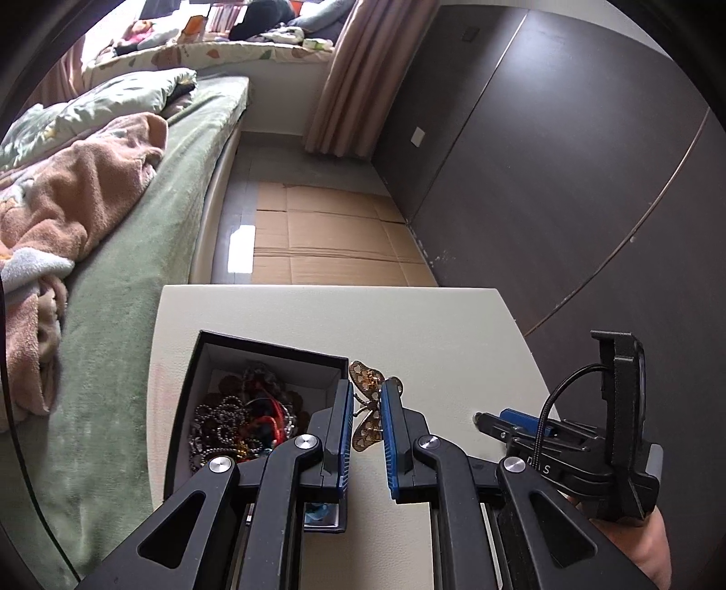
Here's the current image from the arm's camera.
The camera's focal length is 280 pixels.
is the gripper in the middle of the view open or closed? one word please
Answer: closed
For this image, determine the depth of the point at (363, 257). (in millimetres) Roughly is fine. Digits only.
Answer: 1012
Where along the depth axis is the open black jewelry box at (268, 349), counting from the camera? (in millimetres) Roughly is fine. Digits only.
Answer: 174
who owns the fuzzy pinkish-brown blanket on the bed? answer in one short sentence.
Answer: i can't tell who owns it from the photo.
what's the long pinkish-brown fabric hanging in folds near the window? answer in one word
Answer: curtain
